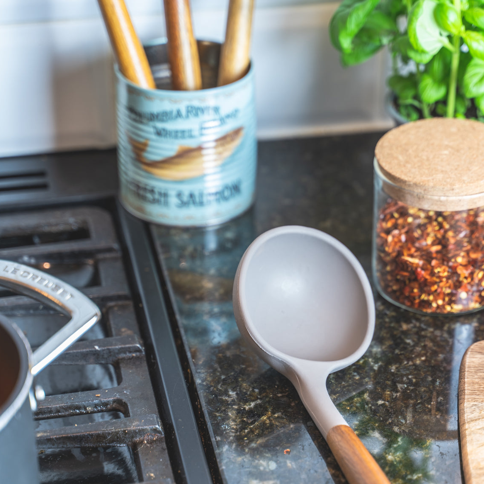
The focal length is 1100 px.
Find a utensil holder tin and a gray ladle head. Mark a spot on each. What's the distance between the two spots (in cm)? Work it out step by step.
Utensil holder tin: at (186, 145), depth ≈ 78.8 cm
Gray ladle head: at (304, 310), depth ≈ 71.7 cm
Offset across the image ≈ 14.2 cm
Depth offset = 78.8 − 71.7 = 7.1 cm
Straight-line distance = √(offset across the image² + depth offset²) = √(14.2² + 7.1²) = 15.9 cm
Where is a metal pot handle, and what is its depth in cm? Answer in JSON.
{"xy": [41, 294], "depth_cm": 64.6}
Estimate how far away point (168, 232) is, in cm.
83.7
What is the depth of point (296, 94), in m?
0.934
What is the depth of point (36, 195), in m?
0.885
